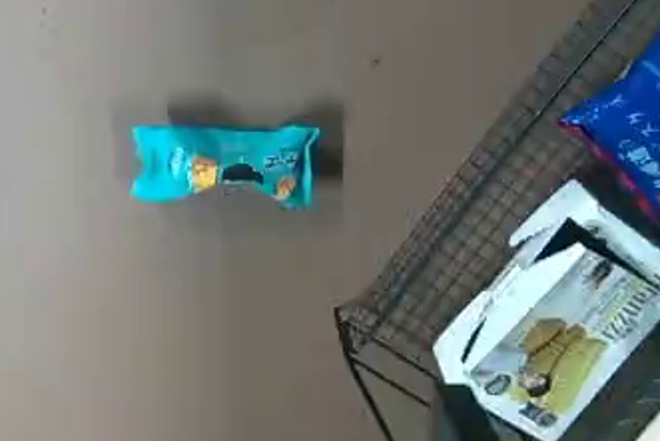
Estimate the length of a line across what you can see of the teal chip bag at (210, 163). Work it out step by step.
Actual size ≈ 11.2 cm
Endpoints: (139, 161), (310, 167)
Size in pixels = √((310 - 139)² + (167 - 161)²) = 171 px
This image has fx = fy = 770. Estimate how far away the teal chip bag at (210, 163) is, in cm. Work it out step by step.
Depth = focal length × actual size / size in pixels = 770 × 11.2 / 171 = 50.4 cm
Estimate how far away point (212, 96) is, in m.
0.527
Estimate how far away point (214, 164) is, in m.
0.490
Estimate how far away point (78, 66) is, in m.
0.522
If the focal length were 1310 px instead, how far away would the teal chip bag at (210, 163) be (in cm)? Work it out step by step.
Depth = focal length × actual size / size in pixels = 1310 × 11.2 / 171 = 85.8 cm
